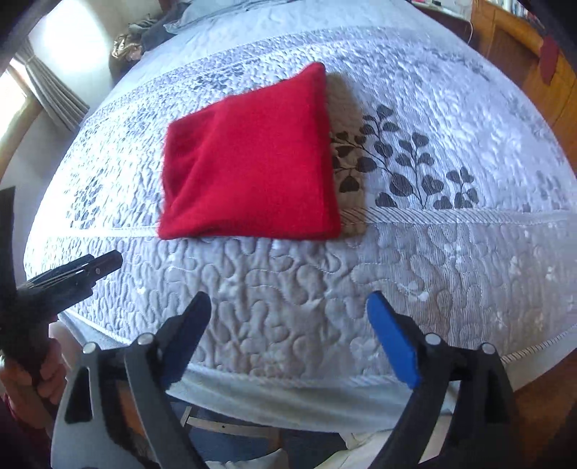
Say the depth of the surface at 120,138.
42.7 cm
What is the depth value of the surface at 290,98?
21.6 cm
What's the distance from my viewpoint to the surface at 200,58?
52.9 cm
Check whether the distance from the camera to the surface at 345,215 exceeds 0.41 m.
No
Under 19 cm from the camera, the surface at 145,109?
No
